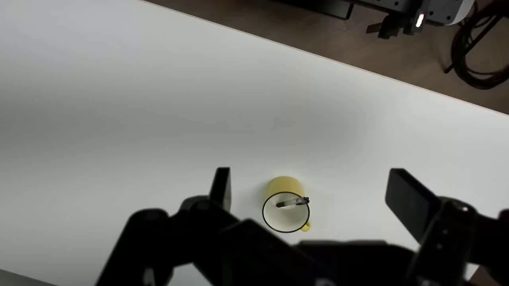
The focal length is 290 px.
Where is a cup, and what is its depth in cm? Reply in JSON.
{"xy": [287, 219], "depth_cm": 63.1}
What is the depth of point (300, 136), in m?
0.622
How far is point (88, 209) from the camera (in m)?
0.726
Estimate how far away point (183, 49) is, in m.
0.576
